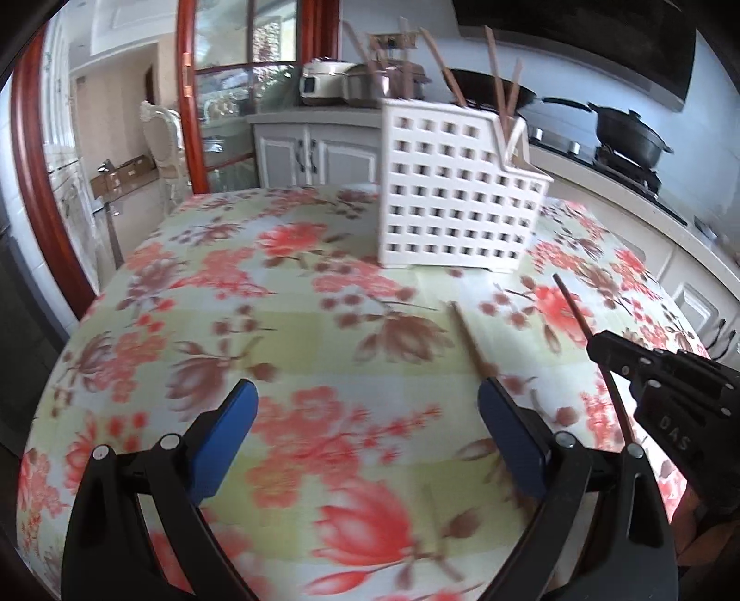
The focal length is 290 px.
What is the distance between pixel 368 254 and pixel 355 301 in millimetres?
69

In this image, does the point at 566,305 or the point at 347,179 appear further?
the point at 347,179

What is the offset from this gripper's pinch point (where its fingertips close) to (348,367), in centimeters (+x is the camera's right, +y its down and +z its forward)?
(-1.3, 0.6, 5.3)

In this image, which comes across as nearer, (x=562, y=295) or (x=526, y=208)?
(x=526, y=208)

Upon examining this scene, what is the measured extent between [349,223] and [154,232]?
29.7cm

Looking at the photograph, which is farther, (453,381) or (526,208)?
(526,208)

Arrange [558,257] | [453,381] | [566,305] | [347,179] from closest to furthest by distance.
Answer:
1. [453,381]
2. [566,305]
3. [558,257]
4. [347,179]

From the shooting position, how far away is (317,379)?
17.5 centimetres

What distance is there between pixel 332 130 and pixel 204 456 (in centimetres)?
94.3

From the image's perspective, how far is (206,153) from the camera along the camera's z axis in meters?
1.043

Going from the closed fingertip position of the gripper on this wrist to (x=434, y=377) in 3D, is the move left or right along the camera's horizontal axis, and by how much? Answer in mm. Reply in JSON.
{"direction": "right", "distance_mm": 43}

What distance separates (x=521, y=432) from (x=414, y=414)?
0.089 m

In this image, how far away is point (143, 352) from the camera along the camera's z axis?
178 mm

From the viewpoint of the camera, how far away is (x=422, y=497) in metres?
0.122

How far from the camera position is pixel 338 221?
0.334 metres

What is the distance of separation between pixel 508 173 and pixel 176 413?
0.300 m

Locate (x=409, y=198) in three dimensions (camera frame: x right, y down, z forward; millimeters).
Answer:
(32, -84, 213)

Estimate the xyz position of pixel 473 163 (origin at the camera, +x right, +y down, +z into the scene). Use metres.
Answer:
(0.080, -0.108, 0.190)

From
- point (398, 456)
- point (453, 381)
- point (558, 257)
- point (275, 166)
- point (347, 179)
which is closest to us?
point (398, 456)

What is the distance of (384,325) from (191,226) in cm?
31.4

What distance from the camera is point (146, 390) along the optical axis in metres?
0.154

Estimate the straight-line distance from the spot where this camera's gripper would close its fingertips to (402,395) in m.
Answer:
0.048

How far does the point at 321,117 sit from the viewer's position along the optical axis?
0.773 meters

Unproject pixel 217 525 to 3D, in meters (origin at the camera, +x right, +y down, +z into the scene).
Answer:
(-0.080, 0.116, 0.100)

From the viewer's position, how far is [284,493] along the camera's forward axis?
120 millimetres

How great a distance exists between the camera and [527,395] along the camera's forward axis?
6.51 inches

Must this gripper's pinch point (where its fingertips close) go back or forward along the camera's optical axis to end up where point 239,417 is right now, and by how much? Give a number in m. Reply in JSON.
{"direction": "back", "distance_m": 0.036}
